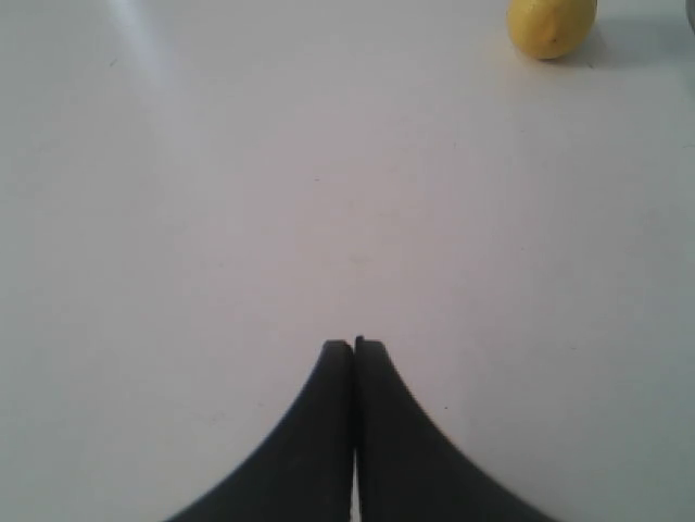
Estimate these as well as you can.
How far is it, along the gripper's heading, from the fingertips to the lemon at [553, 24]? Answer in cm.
26.3 cm
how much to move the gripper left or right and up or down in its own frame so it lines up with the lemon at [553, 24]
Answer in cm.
Right 12.8 cm, up 7.8 cm
